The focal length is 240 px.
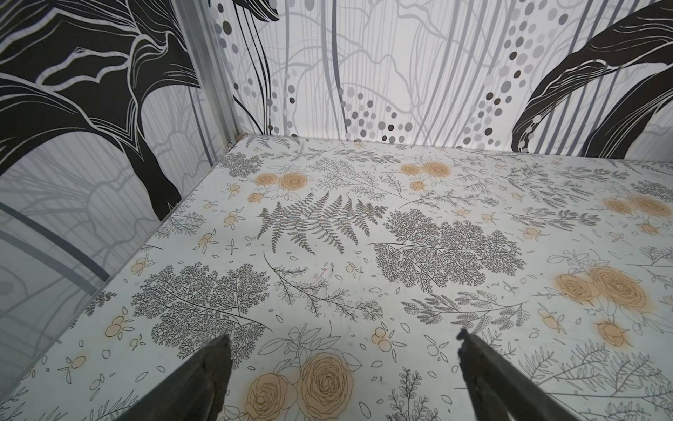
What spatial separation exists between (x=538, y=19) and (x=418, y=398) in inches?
18.41

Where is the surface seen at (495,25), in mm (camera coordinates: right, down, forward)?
(226, -253, 341)

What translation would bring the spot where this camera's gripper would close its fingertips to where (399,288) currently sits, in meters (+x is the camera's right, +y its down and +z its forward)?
(0.055, 0.016, 0.122)

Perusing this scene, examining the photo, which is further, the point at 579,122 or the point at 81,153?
the point at 579,122

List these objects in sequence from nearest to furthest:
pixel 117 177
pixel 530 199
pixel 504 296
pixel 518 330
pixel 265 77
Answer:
1. pixel 518 330
2. pixel 504 296
3. pixel 117 177
4. pixel 530 199
5. pixel 265 77

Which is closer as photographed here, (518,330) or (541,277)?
(518,330)

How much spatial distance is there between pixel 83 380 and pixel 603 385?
0.37 metres

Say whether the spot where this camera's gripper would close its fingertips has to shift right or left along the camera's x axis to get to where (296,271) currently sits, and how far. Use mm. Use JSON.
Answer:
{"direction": "left", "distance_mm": 42}

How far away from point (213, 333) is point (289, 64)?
1.296 ft

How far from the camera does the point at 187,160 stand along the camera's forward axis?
388 millimetres

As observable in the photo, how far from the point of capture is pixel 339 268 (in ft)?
0.76

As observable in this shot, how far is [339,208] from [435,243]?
0.12m

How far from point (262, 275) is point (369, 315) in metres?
0.11

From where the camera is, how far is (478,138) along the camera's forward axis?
1.425ft

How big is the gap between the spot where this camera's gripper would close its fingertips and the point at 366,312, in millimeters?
112

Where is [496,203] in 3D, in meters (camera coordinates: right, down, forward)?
(0.201, -0.010, 0.304)

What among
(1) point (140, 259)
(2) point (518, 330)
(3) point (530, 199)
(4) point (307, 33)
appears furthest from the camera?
(4) point (307, 33)

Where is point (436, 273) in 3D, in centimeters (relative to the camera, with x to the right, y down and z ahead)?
(9.3, 5.6, 22.9)

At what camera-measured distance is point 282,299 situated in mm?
208

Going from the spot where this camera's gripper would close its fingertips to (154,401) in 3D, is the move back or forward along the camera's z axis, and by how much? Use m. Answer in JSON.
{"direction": "back", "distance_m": 0.032}

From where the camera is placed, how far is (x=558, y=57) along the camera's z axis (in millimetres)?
353

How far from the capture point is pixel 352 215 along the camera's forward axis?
28.7 centimetres

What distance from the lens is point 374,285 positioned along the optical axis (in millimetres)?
219

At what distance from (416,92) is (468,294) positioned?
1.069 ft

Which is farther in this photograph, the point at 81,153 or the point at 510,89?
the point at 510,89

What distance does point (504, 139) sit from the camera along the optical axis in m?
0.43

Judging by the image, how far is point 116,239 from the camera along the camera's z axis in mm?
288
